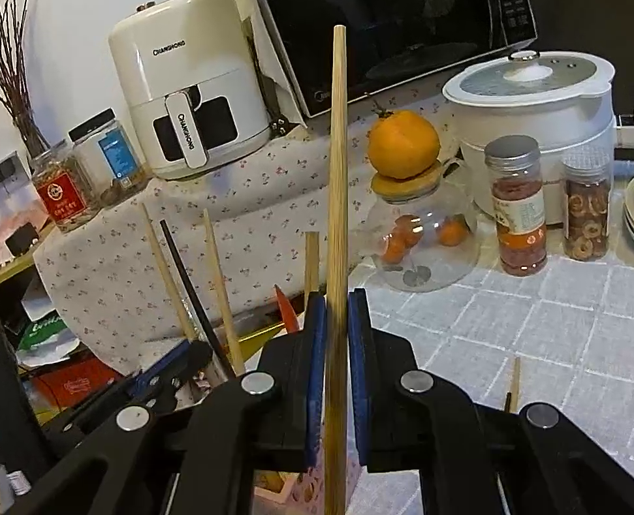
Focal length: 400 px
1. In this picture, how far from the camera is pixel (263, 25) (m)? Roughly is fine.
I'd estimate 0.51 m.
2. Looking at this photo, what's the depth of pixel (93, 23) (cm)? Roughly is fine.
That's 67 cm.
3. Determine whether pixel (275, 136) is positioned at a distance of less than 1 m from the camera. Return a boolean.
True
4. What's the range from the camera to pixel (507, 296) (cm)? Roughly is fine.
Around 40 cm.
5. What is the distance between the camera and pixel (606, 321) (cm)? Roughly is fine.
Somewhere near 31 cm.
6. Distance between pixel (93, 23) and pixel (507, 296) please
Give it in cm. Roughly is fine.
My estimate is 93 cm.
